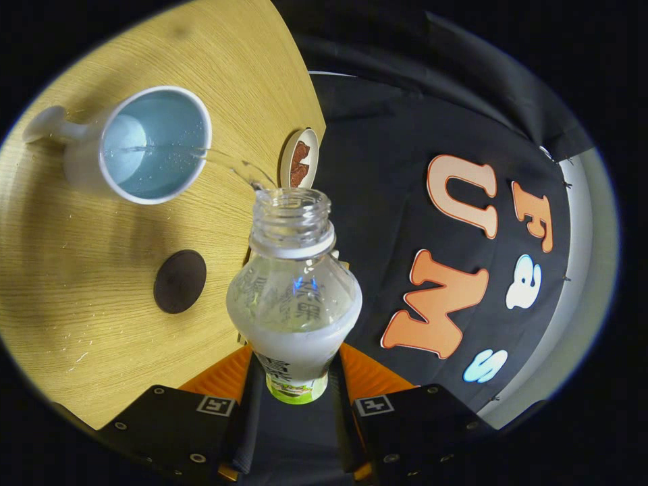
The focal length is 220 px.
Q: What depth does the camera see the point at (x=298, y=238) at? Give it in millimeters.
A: 75mm or so.
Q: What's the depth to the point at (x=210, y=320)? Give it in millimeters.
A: Maybe 388mm.
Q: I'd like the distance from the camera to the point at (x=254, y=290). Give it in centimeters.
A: The point at (x=254, y=290) sits about 8cm away.
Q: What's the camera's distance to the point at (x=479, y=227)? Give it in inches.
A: The camera is 24in from the point at (x=479, y=227).
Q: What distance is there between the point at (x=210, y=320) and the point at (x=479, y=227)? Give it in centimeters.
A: My estimate is 84cm.
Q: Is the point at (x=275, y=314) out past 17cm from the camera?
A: No
